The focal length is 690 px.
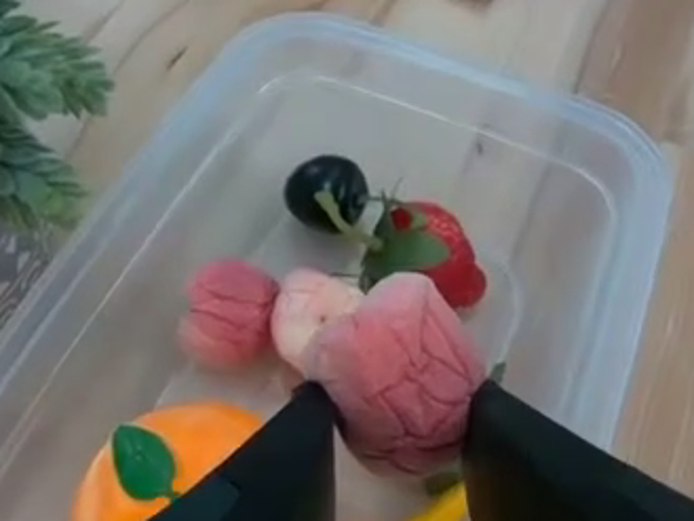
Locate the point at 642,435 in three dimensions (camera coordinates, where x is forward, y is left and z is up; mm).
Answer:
(191, -83, -49)

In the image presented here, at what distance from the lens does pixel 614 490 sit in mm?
68

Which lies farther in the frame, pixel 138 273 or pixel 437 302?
pixel 138 273

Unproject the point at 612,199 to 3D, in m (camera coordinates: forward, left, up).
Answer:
(0.232, -0.089, 0.020)

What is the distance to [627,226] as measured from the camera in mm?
168

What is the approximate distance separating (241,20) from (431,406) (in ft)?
0.716

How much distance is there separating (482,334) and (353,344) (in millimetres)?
112

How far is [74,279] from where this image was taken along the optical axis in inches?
7.32

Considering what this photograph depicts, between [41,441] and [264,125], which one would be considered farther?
[264,125]

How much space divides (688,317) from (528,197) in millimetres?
63

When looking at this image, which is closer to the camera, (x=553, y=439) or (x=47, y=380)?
(x=553, y=439)

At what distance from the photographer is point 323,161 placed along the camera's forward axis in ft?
0.684

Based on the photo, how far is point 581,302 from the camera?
21.3 cm

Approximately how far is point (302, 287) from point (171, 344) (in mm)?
49

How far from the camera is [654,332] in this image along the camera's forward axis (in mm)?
208

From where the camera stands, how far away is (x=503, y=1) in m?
0.284

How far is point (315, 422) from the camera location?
0.289ft
